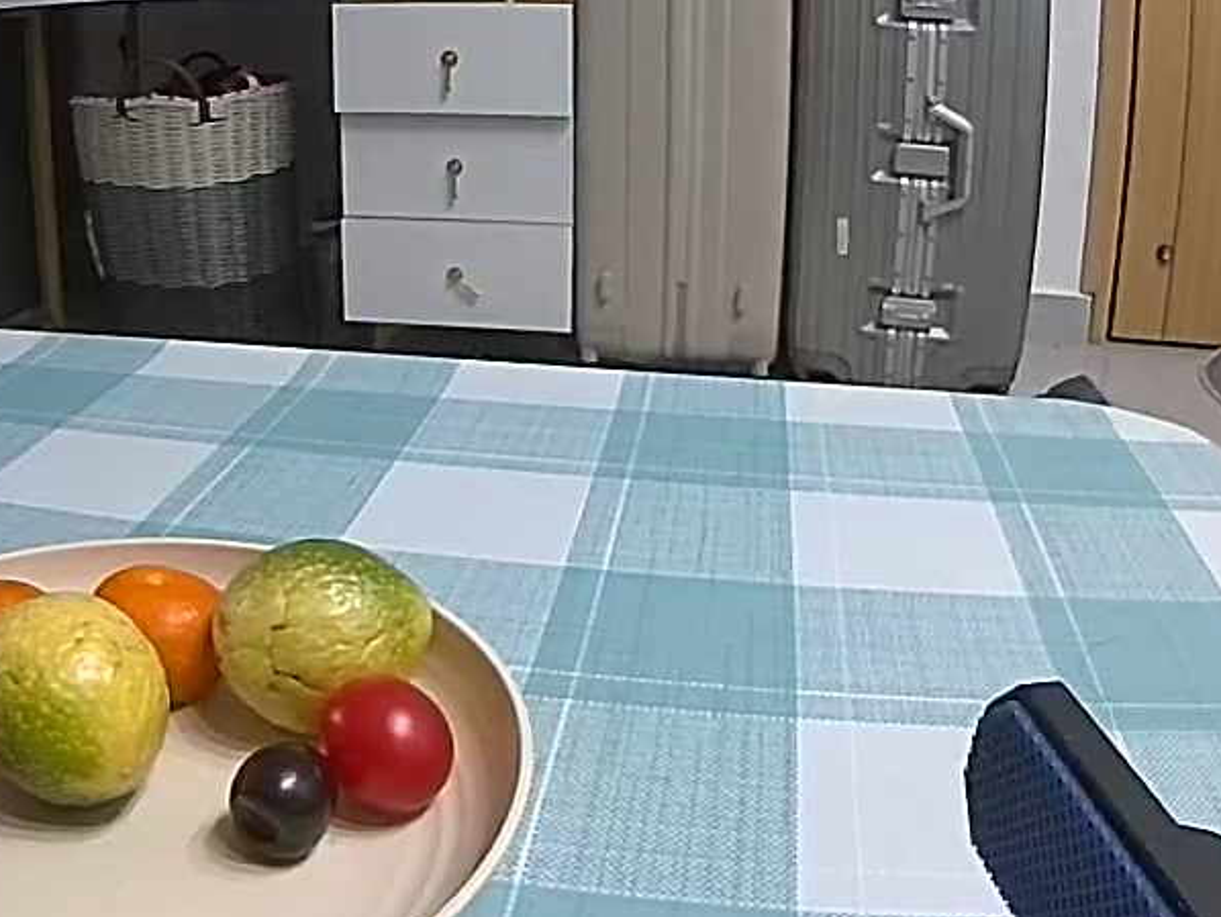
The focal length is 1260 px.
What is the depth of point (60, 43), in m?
2.090
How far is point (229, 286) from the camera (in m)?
1.950
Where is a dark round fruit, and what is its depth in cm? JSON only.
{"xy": [274, 803], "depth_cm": 25.3}
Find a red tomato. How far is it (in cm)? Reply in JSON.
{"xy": [388, 746], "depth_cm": 26.8}
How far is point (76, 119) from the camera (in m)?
1.928
